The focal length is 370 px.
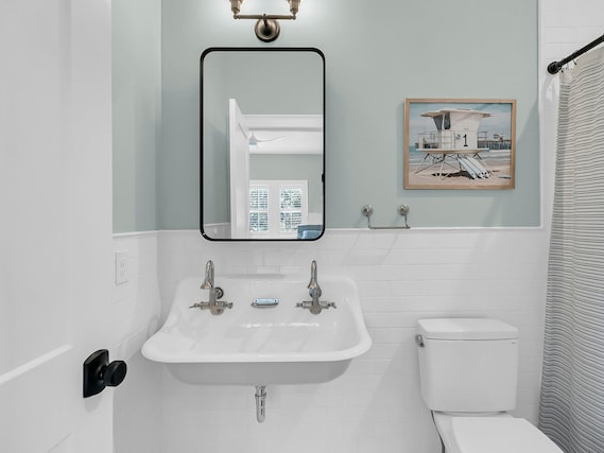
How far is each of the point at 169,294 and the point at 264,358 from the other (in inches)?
26.7

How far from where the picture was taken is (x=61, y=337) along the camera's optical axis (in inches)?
25.3

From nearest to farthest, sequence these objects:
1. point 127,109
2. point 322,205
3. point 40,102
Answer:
1. point 40,102
2. point 127,109
3. point 322,205

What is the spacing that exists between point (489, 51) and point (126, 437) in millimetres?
2172

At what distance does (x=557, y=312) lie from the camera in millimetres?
1631

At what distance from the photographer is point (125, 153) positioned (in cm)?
138

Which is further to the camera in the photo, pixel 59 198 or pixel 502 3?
pixel 502 3

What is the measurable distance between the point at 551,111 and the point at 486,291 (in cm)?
87

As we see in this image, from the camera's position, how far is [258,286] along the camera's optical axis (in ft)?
5.47

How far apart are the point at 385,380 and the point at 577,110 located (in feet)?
4.64

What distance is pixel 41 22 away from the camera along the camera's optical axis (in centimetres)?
60

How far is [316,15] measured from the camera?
5.51 feet

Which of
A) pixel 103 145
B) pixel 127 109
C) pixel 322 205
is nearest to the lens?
pixel 103 145

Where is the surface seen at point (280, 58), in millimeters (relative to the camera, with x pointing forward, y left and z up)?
(1640, 93, 735)

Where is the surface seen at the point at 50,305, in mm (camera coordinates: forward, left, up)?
(623, 414, -129)

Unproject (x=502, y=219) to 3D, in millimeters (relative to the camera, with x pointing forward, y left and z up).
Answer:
(1698, -918, 34)

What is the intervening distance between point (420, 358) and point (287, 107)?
124cm

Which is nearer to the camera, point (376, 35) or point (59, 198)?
point (59, 198)

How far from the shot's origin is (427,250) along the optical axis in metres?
1.69

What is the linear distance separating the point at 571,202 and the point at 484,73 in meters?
0.68

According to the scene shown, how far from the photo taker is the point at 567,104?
5.27 ft

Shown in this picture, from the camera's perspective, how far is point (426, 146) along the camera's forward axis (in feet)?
5.52

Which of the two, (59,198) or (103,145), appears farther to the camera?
(103,145)
